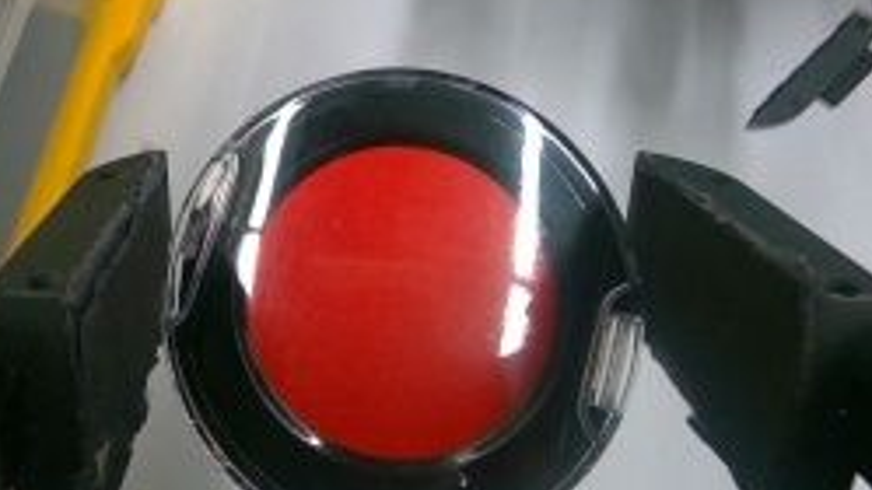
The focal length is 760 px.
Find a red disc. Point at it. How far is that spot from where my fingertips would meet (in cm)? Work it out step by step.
Where the fingertips would meet: at (401, 201), depth ≈ 11.2 cm
Red disc: at (400, 288), depth ≈ 8.4 cm
Ahead = object depth - fingertip depth = 8.4 - 11.2 = -2.8 cm
Right of the fingertips ≈ -0.3 cm
Down from the fingertips ≈ 0.8 cm
Distance = √(ahead² + right² + down²) = √((-2.8)² + (-0.3)² + 0.8²) = 2.9 cm
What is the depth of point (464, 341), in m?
0.084
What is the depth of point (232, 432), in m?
0.084
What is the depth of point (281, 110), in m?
0.089
